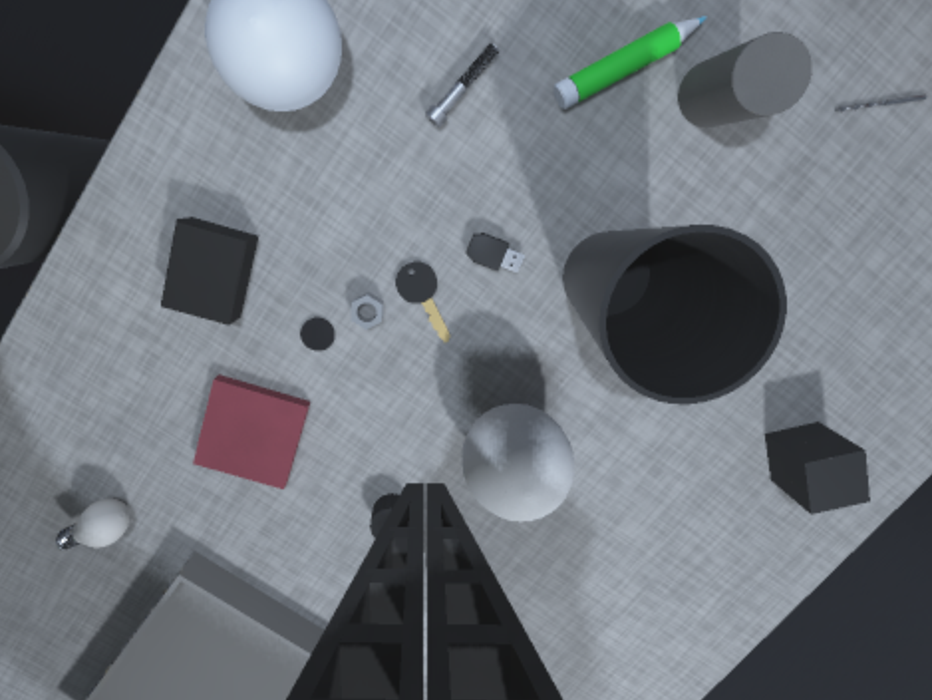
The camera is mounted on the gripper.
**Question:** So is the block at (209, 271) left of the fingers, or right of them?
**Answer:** left

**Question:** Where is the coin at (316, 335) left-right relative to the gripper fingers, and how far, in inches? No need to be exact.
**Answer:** 3 inches to the left

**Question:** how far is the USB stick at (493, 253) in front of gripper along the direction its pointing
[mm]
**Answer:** 180 millimetres

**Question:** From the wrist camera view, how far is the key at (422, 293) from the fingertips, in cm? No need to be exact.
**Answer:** 19 centimetres

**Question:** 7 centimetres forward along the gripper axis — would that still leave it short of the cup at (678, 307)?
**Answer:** yep

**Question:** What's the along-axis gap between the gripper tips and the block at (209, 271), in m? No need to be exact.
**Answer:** 0.17 metres

